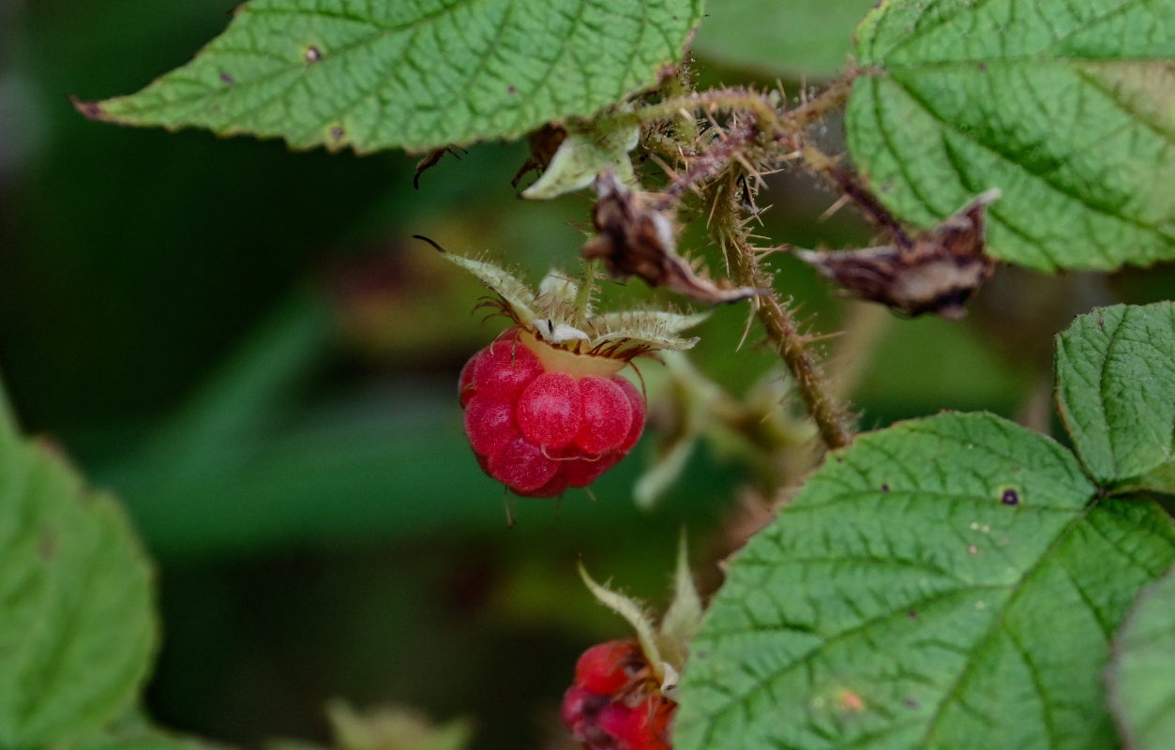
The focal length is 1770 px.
(1) Is the dried sepal at <576, 315> less than 60mm out from the lens?
Solution: Nope
(2) Are the camera and the red raspberry at <548, 415> separated by more than 300mm?
Solution: Nope
(3) Find out if the withered bud at <918, 266> is farther than 77mm from the camera
Solution: Yep
(4) What is the distance between the camera and the berry stem at <778, 319>? Tell me briefly.
Solution: Close to 132mm.
